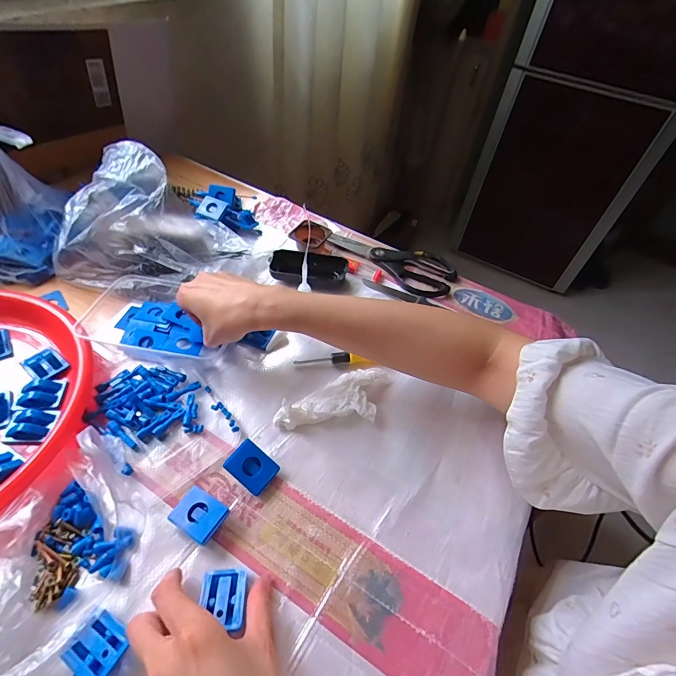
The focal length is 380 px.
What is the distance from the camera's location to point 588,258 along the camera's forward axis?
2.265 m

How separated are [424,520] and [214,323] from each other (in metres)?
0.273

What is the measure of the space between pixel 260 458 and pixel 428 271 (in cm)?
37.8

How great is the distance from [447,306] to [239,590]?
42.0 centimetres

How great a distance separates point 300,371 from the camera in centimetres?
45.2

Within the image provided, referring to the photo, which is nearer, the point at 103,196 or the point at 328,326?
the point at 328,326

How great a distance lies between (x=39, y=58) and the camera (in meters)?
0.577

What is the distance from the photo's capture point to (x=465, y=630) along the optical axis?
0.306 m

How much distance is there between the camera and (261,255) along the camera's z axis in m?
0.573

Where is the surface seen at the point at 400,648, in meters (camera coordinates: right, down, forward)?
(0.049, 0.240, 0.295)

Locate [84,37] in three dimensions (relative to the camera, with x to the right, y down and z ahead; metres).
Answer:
(-0.382, -0.453, 0.576)

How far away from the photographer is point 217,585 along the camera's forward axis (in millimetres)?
305

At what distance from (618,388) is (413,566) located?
0.720ft

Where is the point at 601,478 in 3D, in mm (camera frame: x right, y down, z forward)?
(214, 114, 310)

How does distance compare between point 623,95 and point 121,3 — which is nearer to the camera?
point 121,3

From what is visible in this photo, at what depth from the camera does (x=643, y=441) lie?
0.255 metres

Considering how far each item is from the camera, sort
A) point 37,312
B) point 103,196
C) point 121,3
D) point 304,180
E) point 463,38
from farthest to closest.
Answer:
point 463,38
point 304,180
point 121,3
point 103,196
point 37,312

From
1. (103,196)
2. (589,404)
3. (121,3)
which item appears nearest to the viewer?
(589,404)

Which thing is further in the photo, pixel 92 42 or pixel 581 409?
pixel 92 42

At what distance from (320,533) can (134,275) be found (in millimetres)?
386

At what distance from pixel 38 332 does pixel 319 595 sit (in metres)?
0.426

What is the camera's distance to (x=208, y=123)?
1027 mm

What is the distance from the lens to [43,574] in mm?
302
